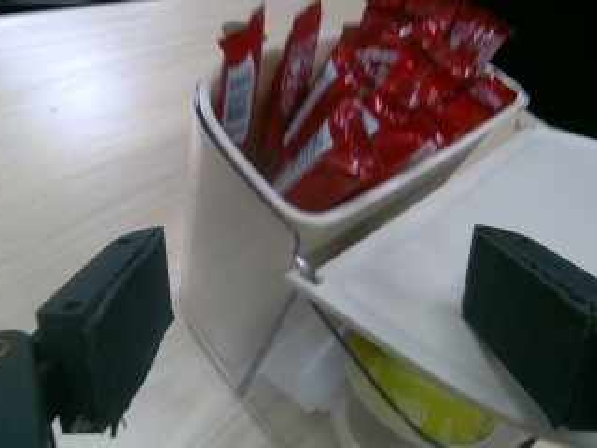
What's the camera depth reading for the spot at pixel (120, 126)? Roughly 29.6 cm
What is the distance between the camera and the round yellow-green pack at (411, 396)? Roughly 13.4 cm
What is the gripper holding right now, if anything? Nothing, it looks empty
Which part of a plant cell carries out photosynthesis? The chloroplast
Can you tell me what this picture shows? A robot gripper's two dark fingers are in front of a pale container filled with shiny red packets, with a round yellow-green item visible lower down, all on a light wooden surface.
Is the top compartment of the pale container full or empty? Full
